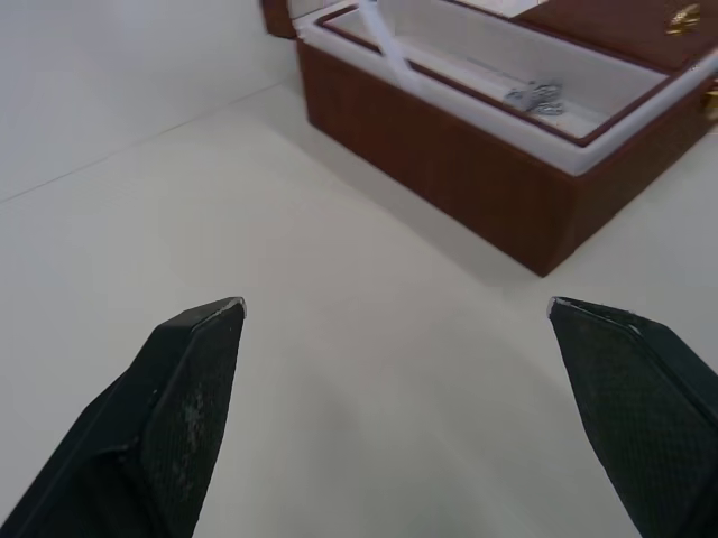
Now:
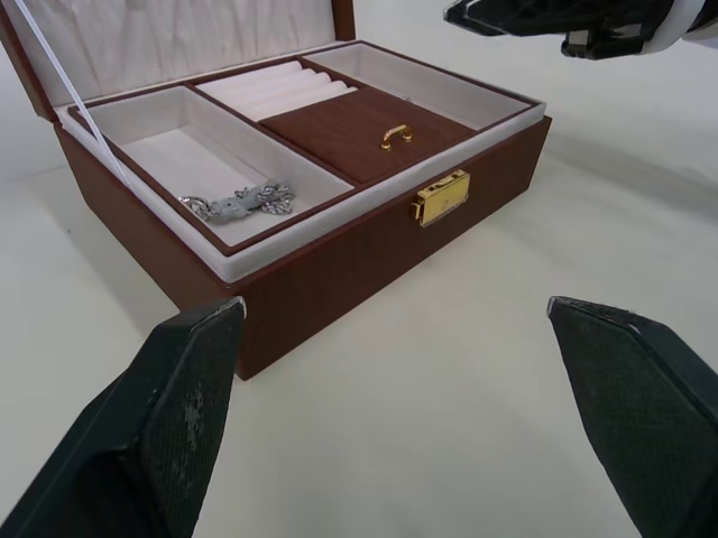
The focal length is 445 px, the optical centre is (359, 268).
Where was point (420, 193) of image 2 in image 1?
[716, 81]
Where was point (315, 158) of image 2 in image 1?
[602, 50]
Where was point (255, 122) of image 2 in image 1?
[511, 18]
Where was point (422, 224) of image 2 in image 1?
[710, 116]
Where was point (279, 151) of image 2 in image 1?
[549, 47]
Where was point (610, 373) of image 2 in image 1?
on the gripper
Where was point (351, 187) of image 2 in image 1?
[665, 76]
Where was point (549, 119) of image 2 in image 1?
out of view
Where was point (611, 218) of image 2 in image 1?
out of view
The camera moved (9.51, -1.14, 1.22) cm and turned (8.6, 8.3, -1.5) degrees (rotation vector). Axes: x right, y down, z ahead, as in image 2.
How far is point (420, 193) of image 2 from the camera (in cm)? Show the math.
Same point in image 1: (716, 81)
Lens distortion: small
Corrected for the turn = (716, 81) rotated by (-8.6, -8.3, 1.5) degrees = (611, 176)
Shift in x = 611 - 420 = 191 px
Pixels from centre = 611 - 359 = 252 px
Depth = (focal length * move right - pixels from centre * move ahead) / shift = (445 * 9.51 - 252 * 1.22) / 191 = (4231.95 - 307.44) / 191 = 3924.51 / 191 = 20.5 cm
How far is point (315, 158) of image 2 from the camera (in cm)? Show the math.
Same point in image 1: (602, 50)
Lens distortion: small
Corrected for the turn = (602, 50) rotated by (-8.6, -8.3, 1.5) degrees = (517, 143)
Shift in x = 517 - 315 = 202 px
Pixels from centre = 517 - 359 = 158 px
Depth = (focal length * move right - pixels from centre * move ahead) / shift = (445 * 9.51 - 158 * 1.22) / 202 = (4231.95 - 192.76) / 202 = 4039.19 / 202 = 20.0 cm
